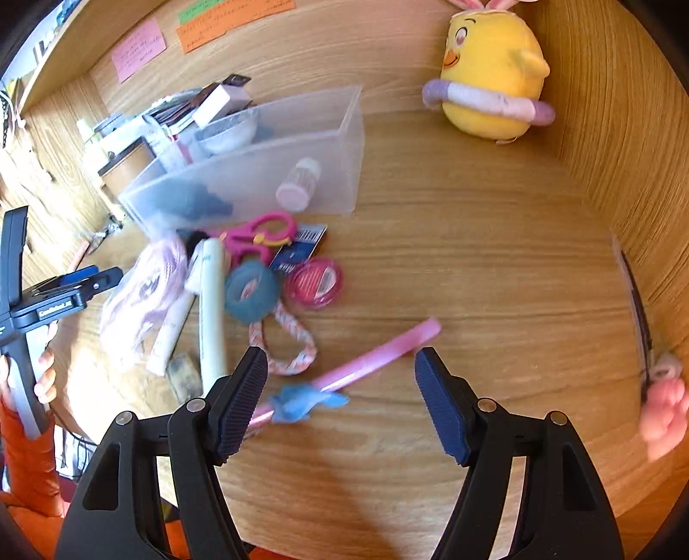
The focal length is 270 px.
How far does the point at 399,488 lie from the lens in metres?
0.093

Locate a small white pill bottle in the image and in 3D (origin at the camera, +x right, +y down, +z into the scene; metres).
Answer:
(299, 183), at (-0.030, -0.079, 0.194)

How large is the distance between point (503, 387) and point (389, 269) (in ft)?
0.329

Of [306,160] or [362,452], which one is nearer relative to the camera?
[362,452]

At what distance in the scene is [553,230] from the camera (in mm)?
158

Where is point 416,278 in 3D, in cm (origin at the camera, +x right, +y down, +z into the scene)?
(4.8, -0.5, 16.1)

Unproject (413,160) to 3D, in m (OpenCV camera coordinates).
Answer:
(0.077, -0.130, 0.247)

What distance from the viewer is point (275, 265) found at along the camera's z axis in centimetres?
18.4

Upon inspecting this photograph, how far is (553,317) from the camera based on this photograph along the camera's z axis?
0.121m

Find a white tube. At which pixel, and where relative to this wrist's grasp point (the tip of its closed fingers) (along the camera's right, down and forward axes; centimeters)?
(211,302), offset (-7.5, -2.7, 1.2)

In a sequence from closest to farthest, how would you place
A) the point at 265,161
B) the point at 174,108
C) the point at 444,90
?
the point at 265,161 → the point at 444,90 → the point at 174,108

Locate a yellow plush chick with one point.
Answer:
(491, 73)

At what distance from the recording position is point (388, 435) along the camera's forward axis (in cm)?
11.0

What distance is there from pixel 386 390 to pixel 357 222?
0.424ft

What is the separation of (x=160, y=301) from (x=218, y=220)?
11.3cm

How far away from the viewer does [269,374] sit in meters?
0.142

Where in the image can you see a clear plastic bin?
(345, 142)

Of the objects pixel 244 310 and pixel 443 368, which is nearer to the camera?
pixel 443 368

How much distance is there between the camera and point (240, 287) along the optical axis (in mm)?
171

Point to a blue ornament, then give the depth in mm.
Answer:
(298,403), 119 mm

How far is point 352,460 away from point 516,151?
13.36 inches

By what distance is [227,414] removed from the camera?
6.8 cm
